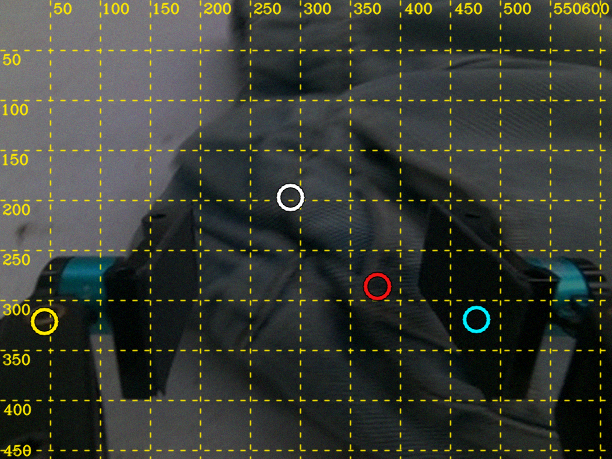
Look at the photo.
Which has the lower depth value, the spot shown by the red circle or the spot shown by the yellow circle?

spot shown by the yellow circle

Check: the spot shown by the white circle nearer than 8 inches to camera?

yes

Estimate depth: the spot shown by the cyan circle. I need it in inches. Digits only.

3.3

